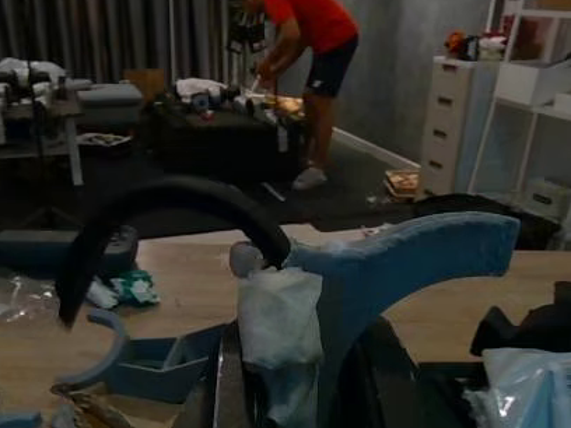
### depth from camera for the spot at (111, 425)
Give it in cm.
approximately 33.0 cm

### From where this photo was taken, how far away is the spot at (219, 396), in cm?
approximately 7.1 cm

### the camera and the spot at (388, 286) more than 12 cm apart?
no

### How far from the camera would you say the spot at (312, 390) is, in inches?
approximately 3.0 in

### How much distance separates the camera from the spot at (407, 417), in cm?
approximately 7.0 cm

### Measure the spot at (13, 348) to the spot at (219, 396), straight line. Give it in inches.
approximately 16.5 in

